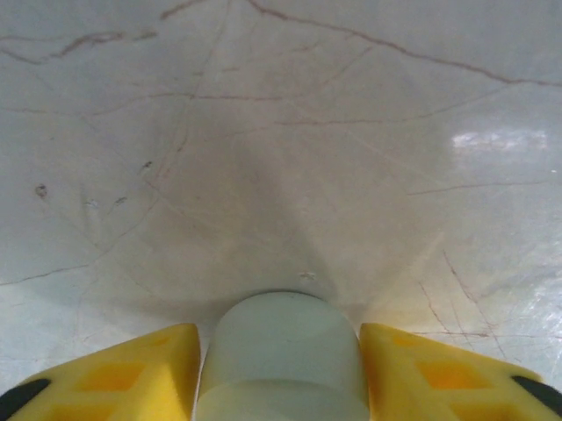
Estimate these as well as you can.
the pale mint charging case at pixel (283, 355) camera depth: 6.6 centimeters.
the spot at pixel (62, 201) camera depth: 7.2 centimeters.
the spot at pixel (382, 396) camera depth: 7.1 centimeters.
